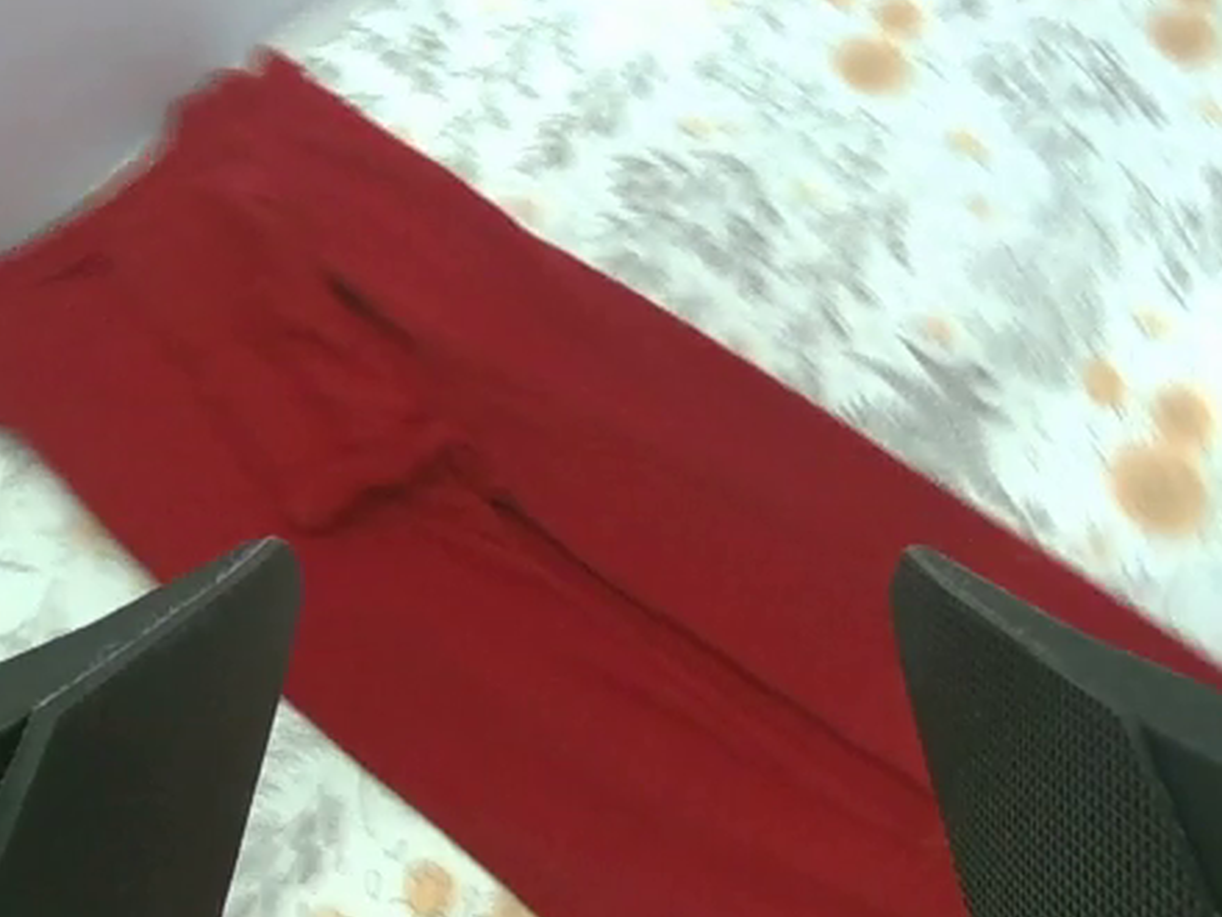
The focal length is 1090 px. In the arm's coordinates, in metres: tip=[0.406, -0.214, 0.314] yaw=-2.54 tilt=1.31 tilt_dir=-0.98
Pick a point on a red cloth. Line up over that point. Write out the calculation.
Red cloth: at (601, 559)
Spot straight below the gripper: (561, 809)
Gap right in the picture ≈ 0.015 m
Gap up in the picture ≈ 0.098 m
Picture right, in the arm's axes = (cos(yaw), sin(yaw)) = (cos(-2.54), sin(-2.54)) = (-0.824, -0.566)
Picture up, in the arm's axes = (-sin(yaw), cos(yaw)) = (0.566, -0.824)
Move = gap right × picture right + gap up × picture up = 0.015 × (-0.824, -0.566) + 0.098 × (0.566, -0.824) = (0.043, -0.089) m
Target = tip + move = (0.406, -0.214) + (0.043, -0.089) = (0.449, -0.303) m
Length of the move = √(0.043² + (-0.089)²) = 0.099 m
Already lined up (within 0.02 m)? 0.099 ≥ 0.02, so no
